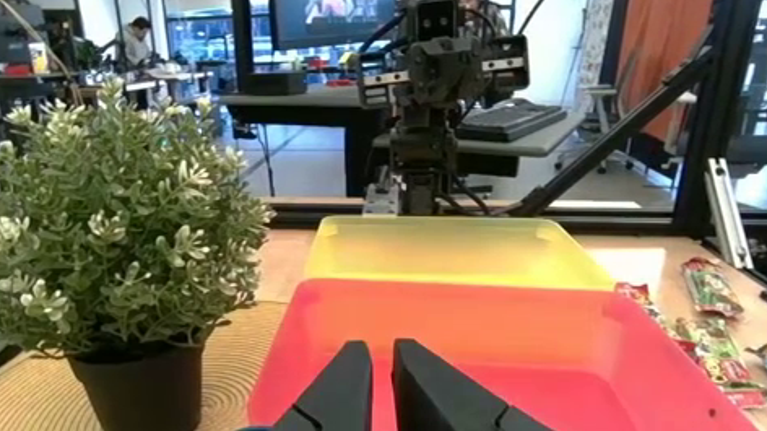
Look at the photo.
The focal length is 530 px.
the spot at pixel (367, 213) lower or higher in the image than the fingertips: higher
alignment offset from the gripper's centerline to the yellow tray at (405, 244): 6.6 centimetres to the right, then 10.6 centimetres down
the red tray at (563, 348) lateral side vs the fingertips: right
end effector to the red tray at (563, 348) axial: 26.6 centimetres
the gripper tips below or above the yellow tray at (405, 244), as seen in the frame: below
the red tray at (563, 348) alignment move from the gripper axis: 17.2 centimetres to the right, then 14.5 centimetres down
